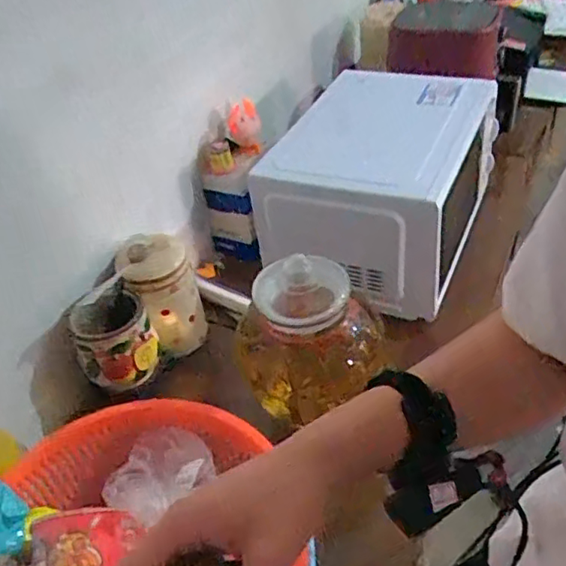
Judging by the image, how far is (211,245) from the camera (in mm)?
1190

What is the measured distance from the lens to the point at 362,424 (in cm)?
39.8

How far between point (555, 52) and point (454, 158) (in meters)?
1.273

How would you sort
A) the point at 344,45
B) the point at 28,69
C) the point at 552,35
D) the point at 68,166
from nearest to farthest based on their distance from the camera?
the point at 28,69 → the point at 68,166 → the point at 344,45 → the point at 552,35

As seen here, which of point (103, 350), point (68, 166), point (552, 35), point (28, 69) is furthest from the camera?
point (552, 35)

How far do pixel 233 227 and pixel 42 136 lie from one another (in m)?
0.457

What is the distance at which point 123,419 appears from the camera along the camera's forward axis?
0.754 m

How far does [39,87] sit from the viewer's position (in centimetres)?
63.4

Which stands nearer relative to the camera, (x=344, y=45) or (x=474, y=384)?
(x=474, y=384)

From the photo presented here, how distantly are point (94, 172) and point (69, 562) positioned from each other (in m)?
0.647

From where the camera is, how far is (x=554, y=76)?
171.5 cm

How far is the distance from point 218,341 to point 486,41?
88.5 centimetres

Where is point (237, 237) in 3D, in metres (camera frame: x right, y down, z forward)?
(-0.094, -0.094, 1.209)

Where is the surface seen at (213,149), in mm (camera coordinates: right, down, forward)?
(-132, -253, 1116)

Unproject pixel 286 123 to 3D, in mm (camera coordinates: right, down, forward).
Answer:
(9, -417, 1536)

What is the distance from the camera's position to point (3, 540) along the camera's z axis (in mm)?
662

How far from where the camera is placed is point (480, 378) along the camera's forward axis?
16.74 inches

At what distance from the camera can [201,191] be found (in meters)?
1.130

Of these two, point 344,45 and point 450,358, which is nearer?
point 450,358

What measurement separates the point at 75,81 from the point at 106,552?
509 mm

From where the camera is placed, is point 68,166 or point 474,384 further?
point 68,166

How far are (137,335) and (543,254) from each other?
0.636m

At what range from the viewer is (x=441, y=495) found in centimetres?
39.6
